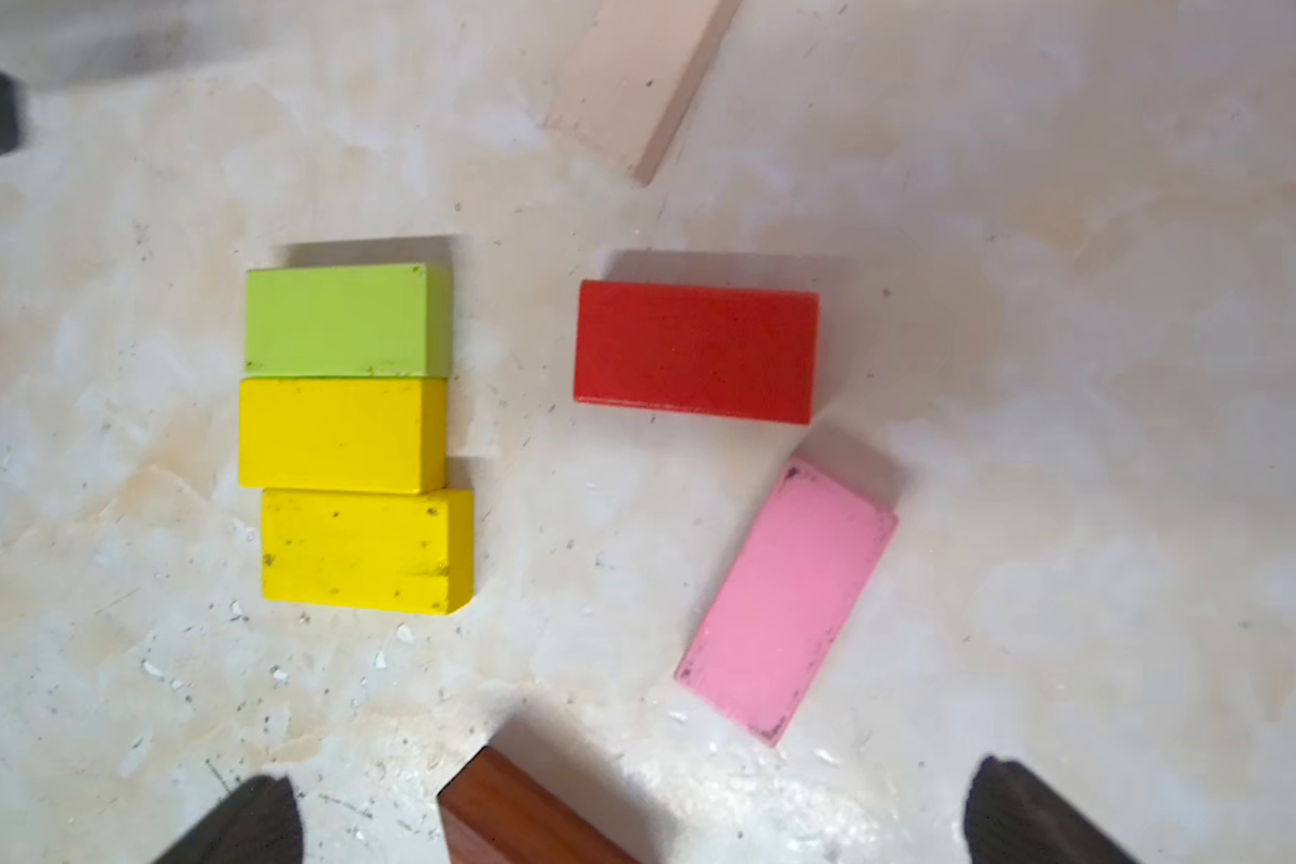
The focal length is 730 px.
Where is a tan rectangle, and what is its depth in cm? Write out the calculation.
Position in the image: (630, 75)
Edges: (597, 15), (704, 69)
Span in pixels = sqrt((704 - 597)^2 + (69 - 15)^2) = 120 px
Actual span: about 3.1 cm
Depth = focal length * actual span / span in pixels = 730 * 3.1 / 120 = 18.9 cm
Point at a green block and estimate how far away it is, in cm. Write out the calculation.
Position in the image: (326, 320)
Edges: (246, 321), (450, 321)
Span in pixels = 450 - 246 = 204 px
Actual span: about 6.3 cm
Depth = focal length * actual span / span in pixels = 730 * 6.3 / 204 = 22.5 cm
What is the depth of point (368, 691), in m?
0.222
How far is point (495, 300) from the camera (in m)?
0.214
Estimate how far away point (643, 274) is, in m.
0.204
